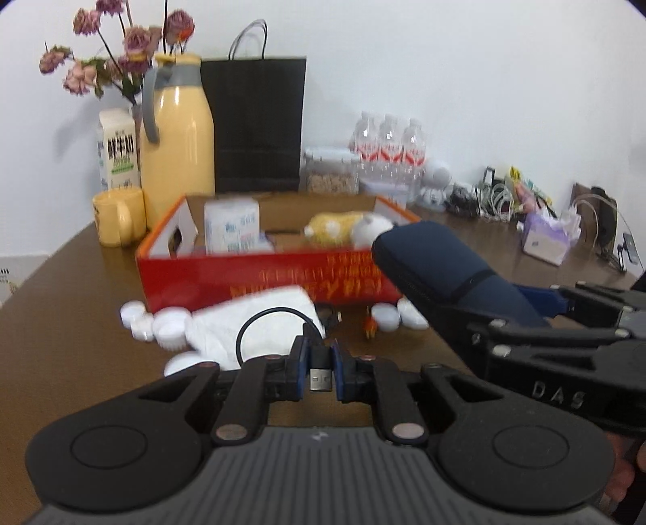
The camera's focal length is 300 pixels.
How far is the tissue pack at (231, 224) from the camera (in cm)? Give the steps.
Actual size ≈ 6.5 cm
Edge pixels: (204, 226), (259, 224)
Apparent size = sqrt((259 - 204)^2 + (226 - 224)^2) = 55 px
Distance from the camera = focal length * actual size / apparent size = 300 * 6.5 / 55 = 35.5 cm
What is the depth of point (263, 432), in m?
0.06
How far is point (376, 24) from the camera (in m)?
0.56
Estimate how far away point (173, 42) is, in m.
0.36
